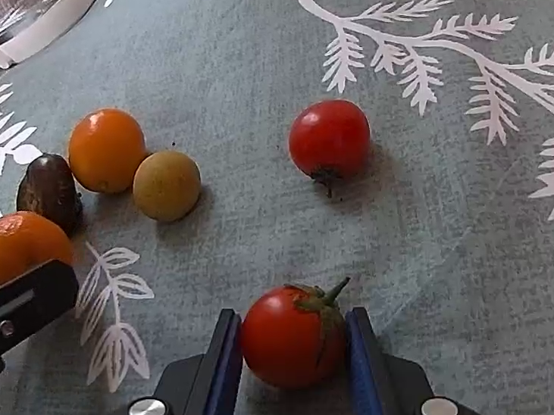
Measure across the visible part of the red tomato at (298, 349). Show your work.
Physical span ≈ 2.6 cm
Opposite edges: (290, 284), (303, 387)
Span in pixels = √((303 − 290)² + (387 − 284)²) = 104 px
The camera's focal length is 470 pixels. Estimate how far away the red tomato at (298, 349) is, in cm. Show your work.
Distance from the camera = focal length × physical span / span in pixels = 470 × 2.6 / 104 = 11.8 cm
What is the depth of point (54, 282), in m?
0.143
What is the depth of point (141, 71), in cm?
27.6
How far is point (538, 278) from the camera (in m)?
0.117
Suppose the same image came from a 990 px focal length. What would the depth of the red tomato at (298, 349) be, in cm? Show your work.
Distance from the camera = focal length × physical span / span in pixels = 990 × 2.6 / 104 = 24.8 cm
